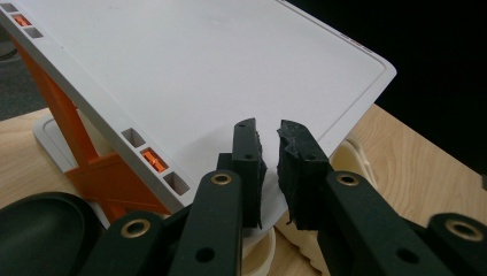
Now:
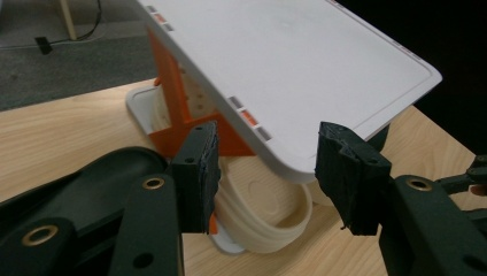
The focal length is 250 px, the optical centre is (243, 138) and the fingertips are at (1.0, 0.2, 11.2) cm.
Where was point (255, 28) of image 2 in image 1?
[174, 28]
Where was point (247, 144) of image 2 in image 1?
[157, 197]
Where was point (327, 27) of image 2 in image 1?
[266, 21]
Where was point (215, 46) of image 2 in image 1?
[111, 56]
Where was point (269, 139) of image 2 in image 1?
[185, 191]
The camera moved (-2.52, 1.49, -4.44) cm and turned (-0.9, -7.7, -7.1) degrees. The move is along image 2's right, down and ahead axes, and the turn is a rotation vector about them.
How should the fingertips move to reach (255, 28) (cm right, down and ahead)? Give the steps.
Same point in image 1: (174, 28)
Lens distortion: small
Without the rotation = (174, 28) rotated by (0.9, 7.7, 7.1) degrees = (223, 20)
Disparity in x = 223 − 255 = -32 px
Pixels from centre = 223 − 243 = -20 px
Depth = (focal length × move right − pixels from centre × move ahead) / disparity = (250 × (-2.52) − (-20) × (-4.44)) / (-32) = (-630 − 88.8) / (-32) = -718.8 / (-32) = 22.5 cm
Right of the camera = (x − centre x) × depth / focal length = (255 − 243) × 22.5 / 250 = 1.1 cm
Down from the camera = (y − centre y) × depth / focal length = (28 − 138) × 22.5 / 250 = -9.9 cm
Offset = (right, down, depth) − fingertips = (1.1, -9.9, 22.5) − (1.0, 0.2, 11.2) = (0.1, -10.1, 11.3) cm
Between the fingers? no
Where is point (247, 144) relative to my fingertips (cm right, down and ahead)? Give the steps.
Same point in image 1: (157, 197)
Lens distortion: small
Without the rotation = (157, 197) rotated by (0.9, 7.7, 7.1) degrees = (187, 182)
Disparity in x = 187 − 247 = -60 px
Pixels from centre = 187 − 243 = -56 px
Depth = (focal length × move right − pixels from centre × move ahead) / disparity = (250 × (-2.52) − (-56) × (-4.44)) / (-60) = (-630 − 248.64) / (-60) = -878.64 / (-60) = 14.6 cm
Right of the camera = (x − centre x) × depth / focal length = (247 − 243) × 14.6 / 250 = 0.2 cm
Down from the camera = (y − centre y) × depth / focal length = (144 − 138) × 14.6 / 250 = 0.4 cm
Offset = (right, down, depth) − fingertips = (0.2, 0.4, 14.6) − (1.0, 0.2, 11.2) = (-0.8, 0.2, 3.4) cm
Between the fingers? no
